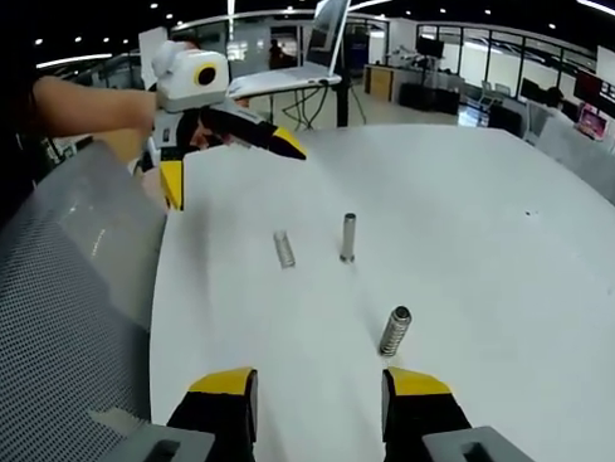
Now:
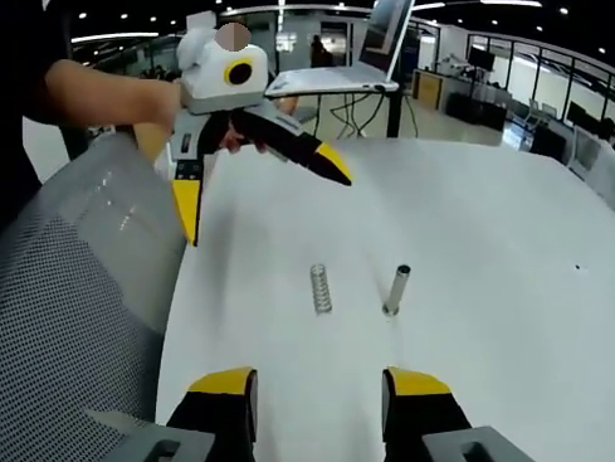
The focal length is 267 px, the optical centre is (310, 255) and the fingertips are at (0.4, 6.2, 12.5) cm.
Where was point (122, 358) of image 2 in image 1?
[113, 349]
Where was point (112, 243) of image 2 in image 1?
[97, 244]
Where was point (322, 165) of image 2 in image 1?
[280, 146]
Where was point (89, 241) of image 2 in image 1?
[77, 241]
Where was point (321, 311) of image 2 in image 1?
[286, 266]
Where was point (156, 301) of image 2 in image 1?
[140, 297]
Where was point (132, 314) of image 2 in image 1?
[119, 310]
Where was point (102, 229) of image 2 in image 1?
[87, 231]
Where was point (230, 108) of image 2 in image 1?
[200, 106]
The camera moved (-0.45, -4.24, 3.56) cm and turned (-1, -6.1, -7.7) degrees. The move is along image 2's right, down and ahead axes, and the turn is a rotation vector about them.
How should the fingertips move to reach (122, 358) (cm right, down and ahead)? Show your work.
Match in image 1: (113, 349)
Lens distortion: too large to triangulate
Depth by eye ≈ 19.1 cm
Right of the camera ≈ -17.7 cm
Down from the camera ≈ 9.6 cm
Offset = (right, down, depth) - fingertips = (-17.7, 9.6, 19.1) - (0.4, 6.2, 12.5) = (-18.1, 3.4, 6.6) cm
Between the fingers? no
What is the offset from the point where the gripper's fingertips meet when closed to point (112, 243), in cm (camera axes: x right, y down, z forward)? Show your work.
Match in image 1: (97, 244)
Lens distortion: too large to triangulate
Depth by eye ≈ 22.8 cm
Right of the camera ≈ -21.2 cm
Down from the camera ≈ -1.3 cm
Offset = (right, down, depth) - fingertips = (-21.2, -1.3, 22.8) - (0.4, 6.2, 12.5) = (-21.6, -7.5, 10.3) cm
Between the fingers? no
